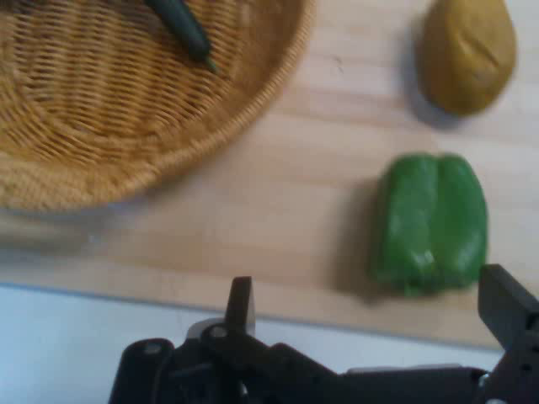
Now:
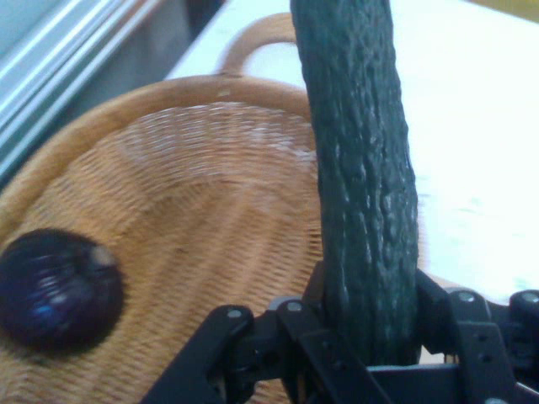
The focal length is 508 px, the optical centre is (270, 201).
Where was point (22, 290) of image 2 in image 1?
out of view
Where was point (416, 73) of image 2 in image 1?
out of view
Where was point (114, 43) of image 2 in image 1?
out of view
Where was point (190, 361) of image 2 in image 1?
on the gripper
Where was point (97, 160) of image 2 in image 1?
out of view
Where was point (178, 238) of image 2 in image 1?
out of view
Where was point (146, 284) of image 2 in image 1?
out of view
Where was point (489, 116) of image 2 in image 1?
out of view
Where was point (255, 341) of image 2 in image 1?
moved
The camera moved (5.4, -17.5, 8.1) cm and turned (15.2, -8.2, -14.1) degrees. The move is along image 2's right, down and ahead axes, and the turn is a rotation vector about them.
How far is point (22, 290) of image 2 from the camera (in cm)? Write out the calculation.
In image 1: out of view, so can't triangulate
Depth by eye ≈ 29.4 cm
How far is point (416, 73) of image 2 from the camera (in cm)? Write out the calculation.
In image 1: out of view, so can't triangulate
Depth by eye ≈ 47.7 cm
